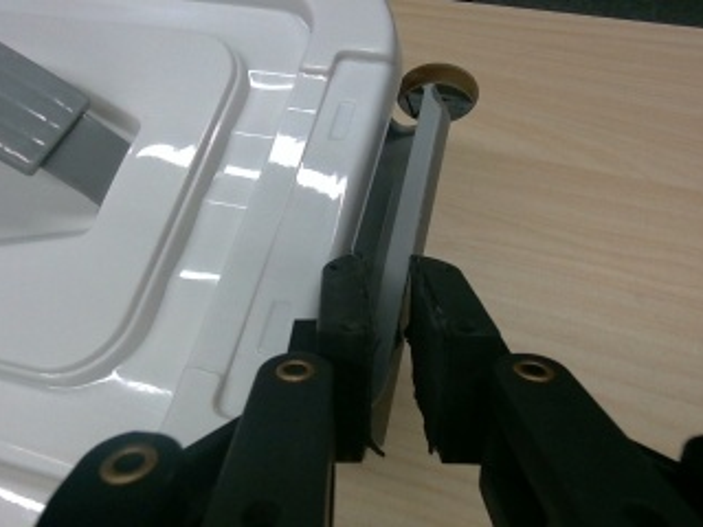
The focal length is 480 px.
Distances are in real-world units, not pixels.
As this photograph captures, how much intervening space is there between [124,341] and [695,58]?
33.7 cm

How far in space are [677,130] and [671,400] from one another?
0.491 ft

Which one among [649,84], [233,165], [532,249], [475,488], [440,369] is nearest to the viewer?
[440,369]

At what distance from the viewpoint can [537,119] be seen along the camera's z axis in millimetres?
276

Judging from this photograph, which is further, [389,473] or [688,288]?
[688,288]

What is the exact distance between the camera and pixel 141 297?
5.67 inches

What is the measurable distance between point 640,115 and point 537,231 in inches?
3.88

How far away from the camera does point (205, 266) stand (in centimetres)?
15.3

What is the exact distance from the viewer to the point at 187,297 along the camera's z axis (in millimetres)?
147

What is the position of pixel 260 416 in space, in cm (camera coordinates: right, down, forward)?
(-1.2, 2.0, 6.1)

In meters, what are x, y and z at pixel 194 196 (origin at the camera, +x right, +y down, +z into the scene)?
(-0.055, -0.023, 0.165)

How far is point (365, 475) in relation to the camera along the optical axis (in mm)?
203

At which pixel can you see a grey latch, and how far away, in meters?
(414, 187), 0.126 meters

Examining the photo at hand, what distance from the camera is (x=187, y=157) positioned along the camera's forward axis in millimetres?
171

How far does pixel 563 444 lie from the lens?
0.057 m

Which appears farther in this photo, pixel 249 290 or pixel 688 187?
pixel 688 187

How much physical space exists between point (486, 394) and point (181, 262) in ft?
0.377

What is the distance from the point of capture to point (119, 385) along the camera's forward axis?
12.8 cm
